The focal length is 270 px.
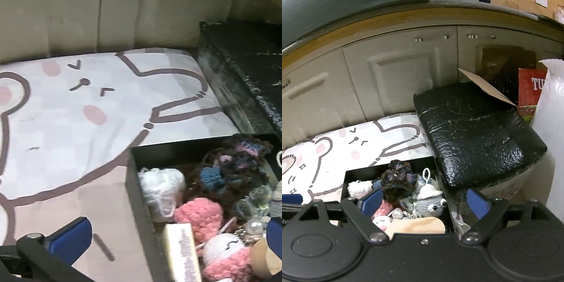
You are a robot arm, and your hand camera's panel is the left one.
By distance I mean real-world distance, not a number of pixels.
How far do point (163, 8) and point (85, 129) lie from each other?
26.5 centimetres

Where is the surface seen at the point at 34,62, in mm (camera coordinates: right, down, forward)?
(-196, -143, 440)

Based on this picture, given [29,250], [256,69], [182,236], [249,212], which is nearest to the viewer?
[29,250]

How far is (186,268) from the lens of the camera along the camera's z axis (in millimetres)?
207

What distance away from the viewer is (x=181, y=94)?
1.432ft

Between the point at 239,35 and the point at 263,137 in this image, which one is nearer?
the point at 263,137

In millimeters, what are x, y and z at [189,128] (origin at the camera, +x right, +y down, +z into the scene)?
(72, -19, 390)

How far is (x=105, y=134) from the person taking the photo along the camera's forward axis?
0.36m

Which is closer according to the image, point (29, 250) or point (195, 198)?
point (29, 250)

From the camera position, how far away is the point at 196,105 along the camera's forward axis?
422 millimetres

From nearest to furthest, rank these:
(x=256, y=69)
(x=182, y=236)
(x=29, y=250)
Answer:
1. (x=29, y=250)
2. (x=182, y=236)
3. (x=256, y=69)

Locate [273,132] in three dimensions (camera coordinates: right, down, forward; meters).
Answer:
(0.176, -0.014, 0.325)

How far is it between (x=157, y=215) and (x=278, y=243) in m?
0.15

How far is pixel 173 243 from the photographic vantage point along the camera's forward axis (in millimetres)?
222

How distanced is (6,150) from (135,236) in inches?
8.23

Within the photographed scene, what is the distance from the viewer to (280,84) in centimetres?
36.2

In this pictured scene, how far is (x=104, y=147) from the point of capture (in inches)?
13.80

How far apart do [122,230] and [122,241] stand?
13 mm

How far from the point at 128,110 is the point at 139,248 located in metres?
0.21

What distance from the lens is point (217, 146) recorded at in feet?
1.02

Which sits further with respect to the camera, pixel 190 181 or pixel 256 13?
pixel 256 13

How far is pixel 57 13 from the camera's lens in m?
0.40

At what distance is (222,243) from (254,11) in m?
0.48
